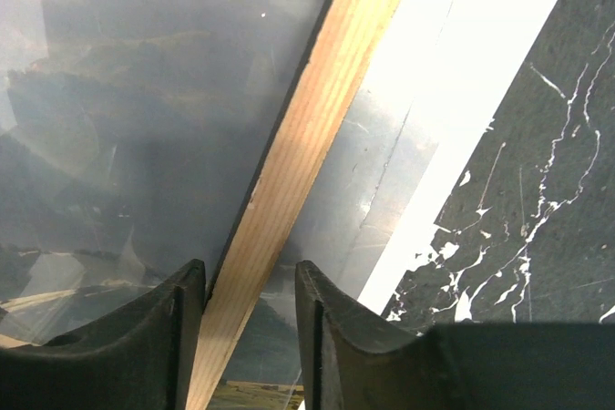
### left/right distance from the fingertips to the pane located at (81, 111)
Reply in plain English.
With respect to the gripper tips, the lateral displacement of the pane located at (81, 111) is 5.7 cm left.

### What is the depth gap between the gripper fingertips and the pane located at (81, 111), along the approach direction only? Reply in plain English.
Along the gripper's pointing direction, the pane located at (81, 111) lies ahead of the fingertips by 3.6 cm.

